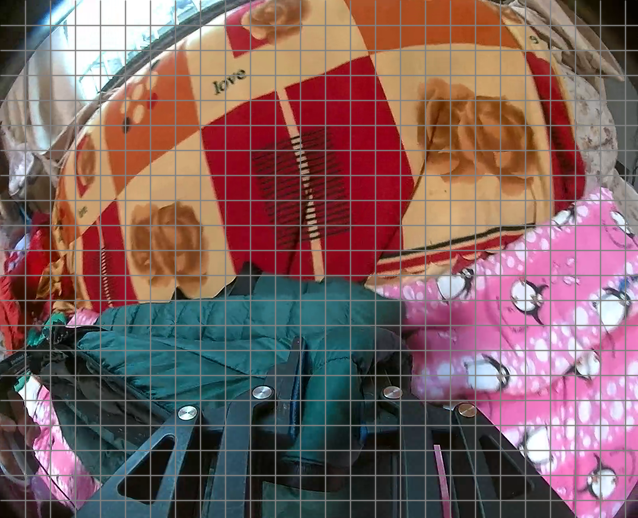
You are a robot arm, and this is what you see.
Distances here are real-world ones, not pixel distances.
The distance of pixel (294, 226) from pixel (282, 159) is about 90 millimeters.
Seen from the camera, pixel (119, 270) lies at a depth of 398 millimeters.
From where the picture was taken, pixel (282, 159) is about 282 millimeters away.
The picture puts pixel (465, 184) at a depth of 254 millimeters.
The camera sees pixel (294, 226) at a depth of 304 millimeters.
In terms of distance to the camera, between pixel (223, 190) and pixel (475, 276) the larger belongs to pixel (223, 190).
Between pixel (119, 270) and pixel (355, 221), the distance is 491 millimeters.
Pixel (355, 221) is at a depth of 290 millimeters.
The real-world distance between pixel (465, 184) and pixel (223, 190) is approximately 323 millimeters.
